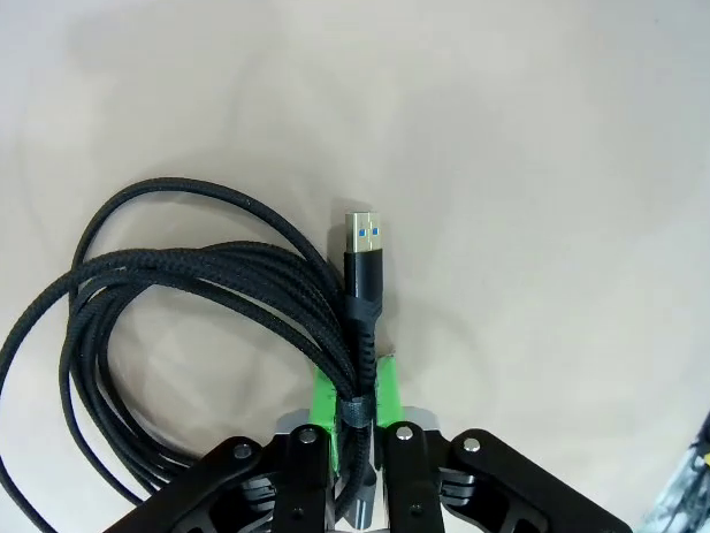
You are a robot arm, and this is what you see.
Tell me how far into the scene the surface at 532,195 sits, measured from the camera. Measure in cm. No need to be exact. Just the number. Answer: 14
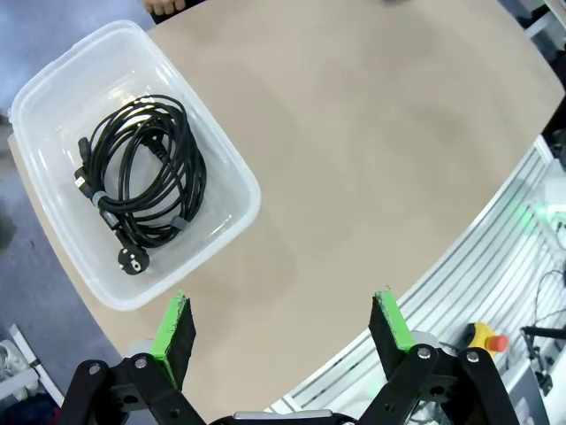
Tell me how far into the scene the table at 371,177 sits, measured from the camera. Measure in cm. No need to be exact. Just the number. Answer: 47
